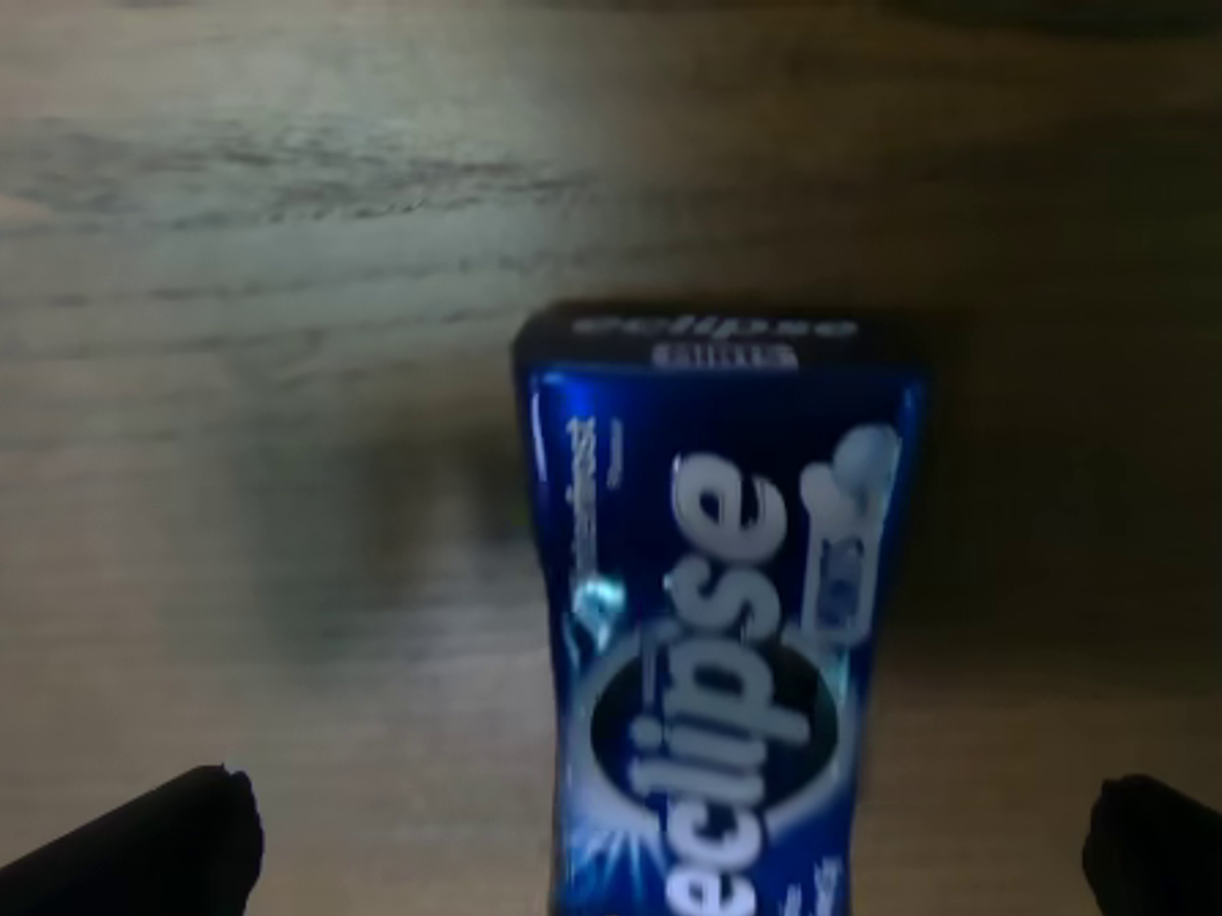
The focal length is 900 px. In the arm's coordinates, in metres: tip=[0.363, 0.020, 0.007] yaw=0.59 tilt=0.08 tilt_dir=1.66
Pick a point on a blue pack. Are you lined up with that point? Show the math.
Blue pack: at (720, 422)
Going straight down, the gripper lands at: (683, 775)
Error right in the image ≈ 0.003 m
Error up in the image ≈ 0.042 m
Image right, in the arm's axes = (cos(yaw), sin(yaw)) = (cos(0.59), sin(0.59)) = (0.831, 0.556)
Image up, in the arm's axes = (-sin(yaw), cos(yaw)) = (-0.556, 0.831)
Move = error right × image right + error up × image up = 0.003 × (0.831, 0.556) + 0.042 × (-0.556, 0.831) = (-0.021, 0.037) m
Goal = tip + move = (0.363, 0.020) + (-0.021, 0.037) = (0.342, 0.057) m
Distance to move = √((-0.021)² + 0.037²) = 0.043 m
Lined up (within 0.02 m)? 0.043 ≥ 0.02, so no
